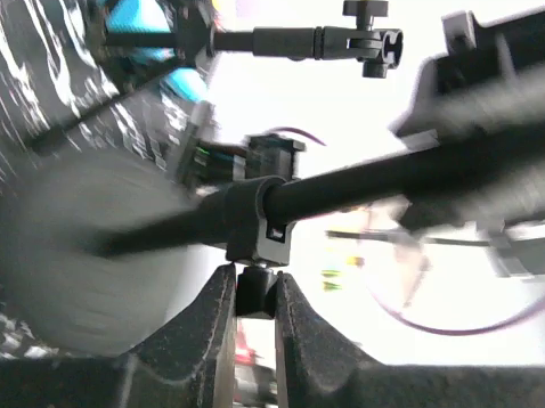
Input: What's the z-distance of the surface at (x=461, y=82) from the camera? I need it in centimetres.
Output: about 15.0 cm
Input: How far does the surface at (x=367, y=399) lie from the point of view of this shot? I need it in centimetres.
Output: about 3.7 cm
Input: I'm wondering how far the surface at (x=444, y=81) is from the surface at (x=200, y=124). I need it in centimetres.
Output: about 48.8 cm
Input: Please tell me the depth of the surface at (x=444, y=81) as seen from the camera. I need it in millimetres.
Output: about 150 mm
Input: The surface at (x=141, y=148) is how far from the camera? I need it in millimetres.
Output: about 430 mm
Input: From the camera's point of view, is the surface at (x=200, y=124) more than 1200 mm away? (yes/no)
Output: no
